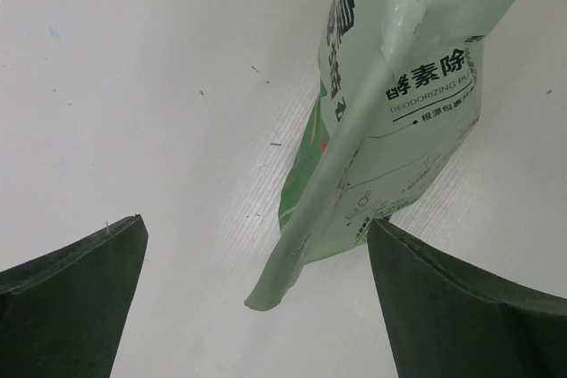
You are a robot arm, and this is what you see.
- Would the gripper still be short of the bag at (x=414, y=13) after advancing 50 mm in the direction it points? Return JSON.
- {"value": true}
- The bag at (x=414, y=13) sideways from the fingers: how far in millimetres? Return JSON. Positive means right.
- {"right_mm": 60}
